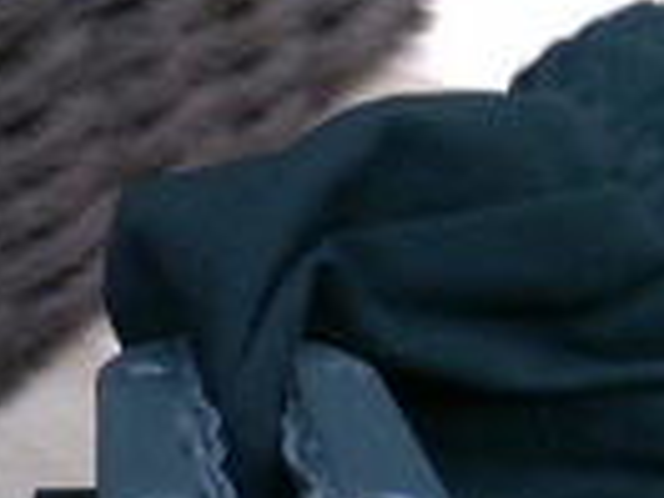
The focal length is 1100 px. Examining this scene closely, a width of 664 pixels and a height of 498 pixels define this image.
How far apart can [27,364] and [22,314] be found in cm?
1.4

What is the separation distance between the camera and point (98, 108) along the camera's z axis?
0.553 feet

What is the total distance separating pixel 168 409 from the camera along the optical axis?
3.54 inches

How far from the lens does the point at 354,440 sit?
8.6 cm

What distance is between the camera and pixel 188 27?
0.177 meters

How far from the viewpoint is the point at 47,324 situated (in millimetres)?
186

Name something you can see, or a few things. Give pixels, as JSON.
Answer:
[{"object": "garment", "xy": [485, 269]}]

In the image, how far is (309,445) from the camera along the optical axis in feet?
0.288

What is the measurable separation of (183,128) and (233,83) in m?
0.013

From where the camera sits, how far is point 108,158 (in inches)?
6.92

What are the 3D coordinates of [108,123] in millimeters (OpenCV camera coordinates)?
(-35, -20, 172)

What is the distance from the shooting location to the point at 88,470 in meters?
0.180

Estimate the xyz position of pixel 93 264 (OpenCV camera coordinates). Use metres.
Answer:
(-0.042, 0.003, 0.188)
